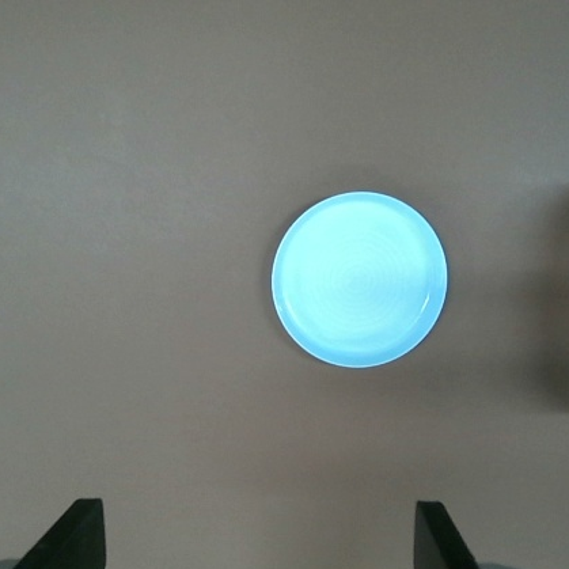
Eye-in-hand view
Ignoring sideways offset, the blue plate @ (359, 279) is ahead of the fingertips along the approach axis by 42cm.
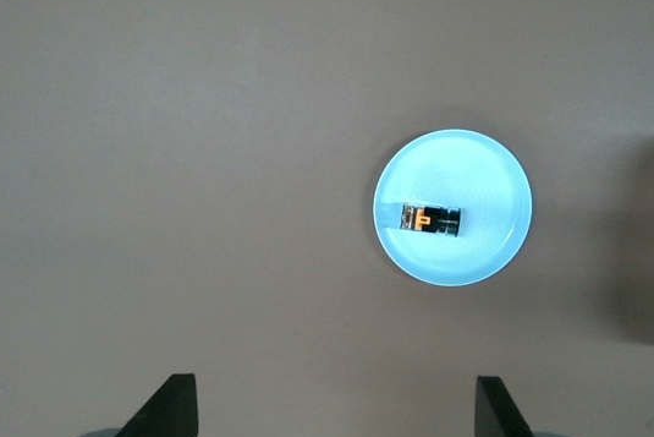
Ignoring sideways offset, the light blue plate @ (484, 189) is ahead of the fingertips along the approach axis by 41cm.
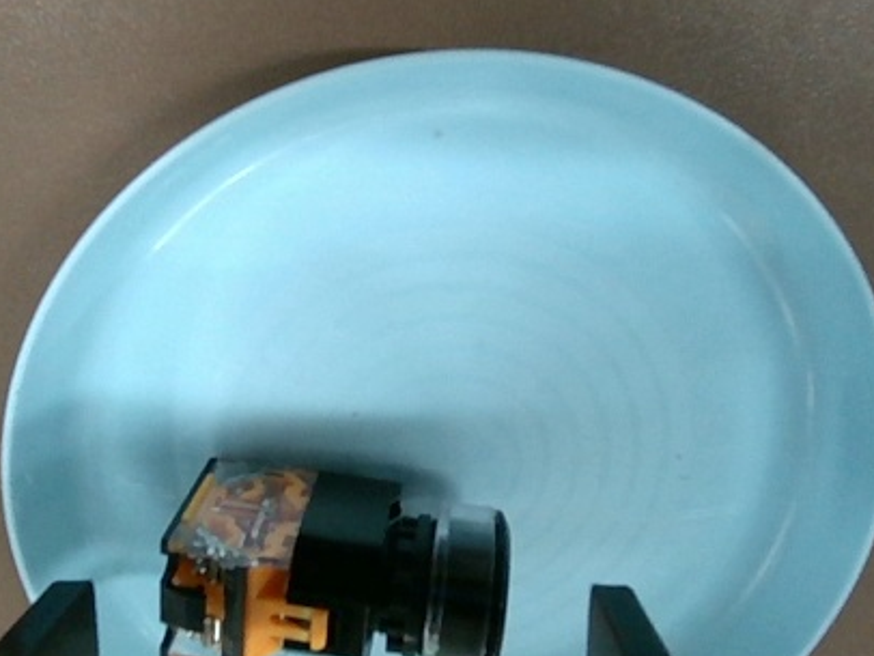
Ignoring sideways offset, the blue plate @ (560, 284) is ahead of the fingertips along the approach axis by 2cm.
